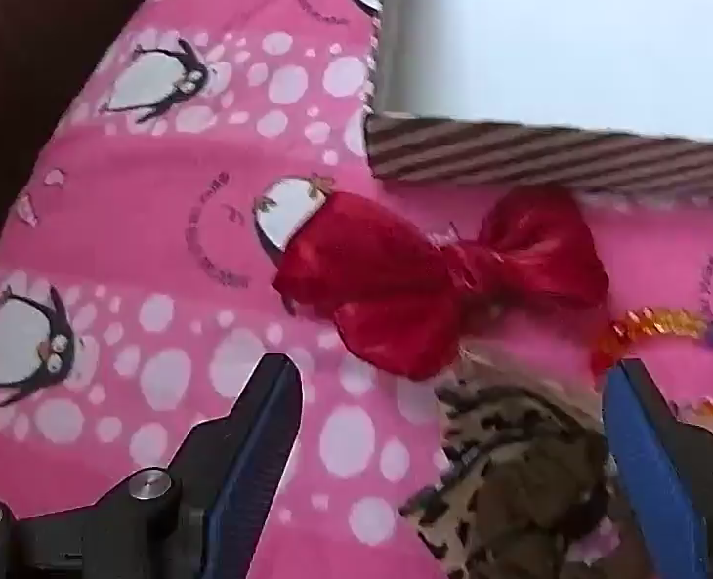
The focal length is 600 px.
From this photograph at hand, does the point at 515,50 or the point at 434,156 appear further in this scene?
the point at 515,50

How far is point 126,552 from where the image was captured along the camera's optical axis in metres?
0.069

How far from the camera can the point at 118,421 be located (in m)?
0.190

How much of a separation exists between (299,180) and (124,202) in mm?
73

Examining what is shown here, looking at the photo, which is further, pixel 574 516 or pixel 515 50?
pixel 515 50

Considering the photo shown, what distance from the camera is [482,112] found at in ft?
0.774

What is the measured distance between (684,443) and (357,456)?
0.376 feet

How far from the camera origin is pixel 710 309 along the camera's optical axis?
19.3cm

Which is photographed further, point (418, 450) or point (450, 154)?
point (450, 154)

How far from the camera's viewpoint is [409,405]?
0.619 ft

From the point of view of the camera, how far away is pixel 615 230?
0.211 meters

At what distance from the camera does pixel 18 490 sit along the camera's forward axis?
179 mm

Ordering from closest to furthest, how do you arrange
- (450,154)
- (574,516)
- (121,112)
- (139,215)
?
(574,516), (450,154), (139,215), (121,112)

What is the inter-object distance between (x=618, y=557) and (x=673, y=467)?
3.23 inches

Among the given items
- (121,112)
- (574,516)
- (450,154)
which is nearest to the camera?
(574,516)

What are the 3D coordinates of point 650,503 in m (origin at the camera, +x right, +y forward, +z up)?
(0.046, 0.084, -0.036)

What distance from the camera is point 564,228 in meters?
0.203

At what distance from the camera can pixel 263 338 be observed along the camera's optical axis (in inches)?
7.86

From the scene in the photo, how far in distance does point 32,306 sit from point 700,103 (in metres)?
0.300

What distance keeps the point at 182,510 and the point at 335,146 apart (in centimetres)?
18.1

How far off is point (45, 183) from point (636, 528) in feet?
0.854

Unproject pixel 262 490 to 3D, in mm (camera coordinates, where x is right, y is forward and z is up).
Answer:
(-16, 97, -34)

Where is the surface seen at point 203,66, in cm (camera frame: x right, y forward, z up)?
(-7.3, 25.8, 9.9)
